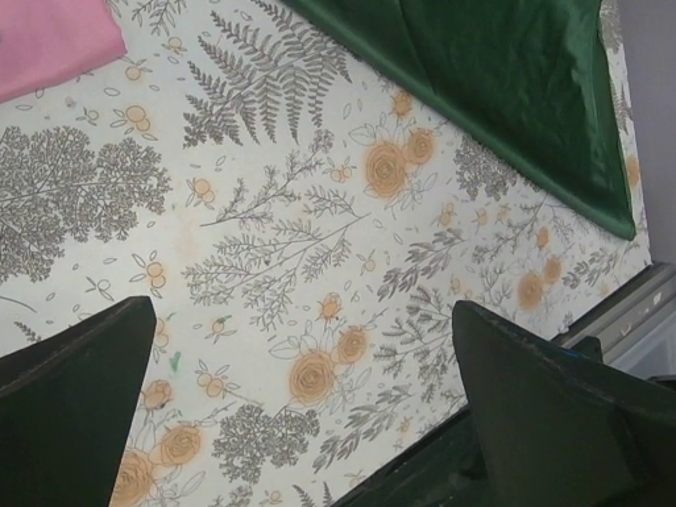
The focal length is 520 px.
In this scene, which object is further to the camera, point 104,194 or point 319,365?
point 319,365

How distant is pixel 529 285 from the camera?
1.740ft

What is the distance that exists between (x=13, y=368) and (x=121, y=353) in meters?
0.04

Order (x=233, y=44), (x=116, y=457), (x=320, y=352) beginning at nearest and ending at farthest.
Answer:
(x=116, y=457), (x=233, y=44), (x=320, y=352)

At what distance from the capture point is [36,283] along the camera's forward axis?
281 mm

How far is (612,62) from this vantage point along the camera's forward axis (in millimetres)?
585

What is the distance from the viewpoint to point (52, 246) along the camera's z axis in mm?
284

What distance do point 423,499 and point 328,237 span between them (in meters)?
0.26

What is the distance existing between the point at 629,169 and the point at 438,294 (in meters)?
0.33

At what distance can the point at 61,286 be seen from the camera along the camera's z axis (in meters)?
0.29

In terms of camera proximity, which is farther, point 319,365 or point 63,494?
point 319,365

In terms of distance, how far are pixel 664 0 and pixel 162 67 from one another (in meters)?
0.56

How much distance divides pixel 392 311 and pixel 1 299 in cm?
28.0

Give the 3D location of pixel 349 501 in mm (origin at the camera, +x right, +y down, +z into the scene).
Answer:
(9, 202, 424)

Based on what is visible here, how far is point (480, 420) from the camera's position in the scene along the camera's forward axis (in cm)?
12.9

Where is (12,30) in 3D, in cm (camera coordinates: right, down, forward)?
(-17.3, -11.8, 26.0)

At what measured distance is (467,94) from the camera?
18.04 inches

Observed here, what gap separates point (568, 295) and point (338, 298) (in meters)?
0.30

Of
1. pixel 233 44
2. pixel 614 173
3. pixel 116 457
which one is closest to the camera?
pixel 116 457

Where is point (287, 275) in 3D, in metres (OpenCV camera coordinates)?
(-0.036, 0.016, 0.373)

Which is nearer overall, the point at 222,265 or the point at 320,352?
the point at 222,265

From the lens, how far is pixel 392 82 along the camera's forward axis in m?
0.41

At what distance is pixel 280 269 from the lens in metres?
0.37
